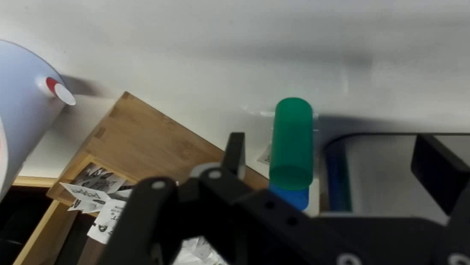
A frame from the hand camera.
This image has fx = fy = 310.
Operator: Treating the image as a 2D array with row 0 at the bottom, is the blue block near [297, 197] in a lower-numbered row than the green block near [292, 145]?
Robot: yes
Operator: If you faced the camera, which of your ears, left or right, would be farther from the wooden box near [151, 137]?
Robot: left
